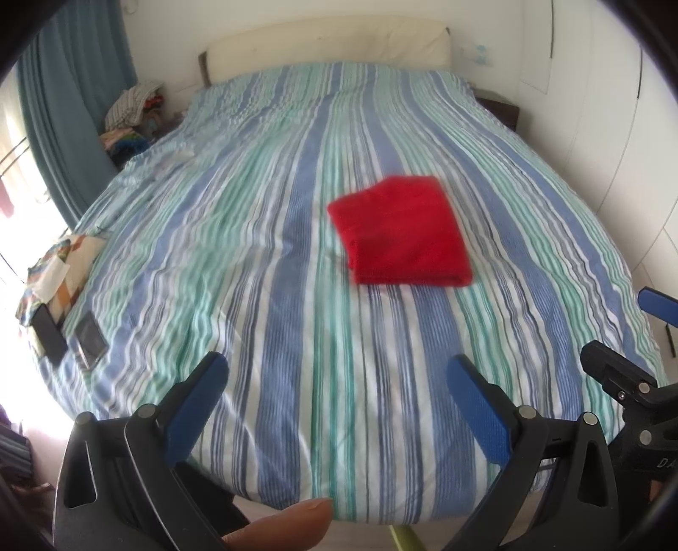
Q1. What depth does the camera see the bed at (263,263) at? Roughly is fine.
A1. 40cm

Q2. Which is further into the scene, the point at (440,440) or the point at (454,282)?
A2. The point at (454,282)

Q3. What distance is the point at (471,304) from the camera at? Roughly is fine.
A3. 32cm

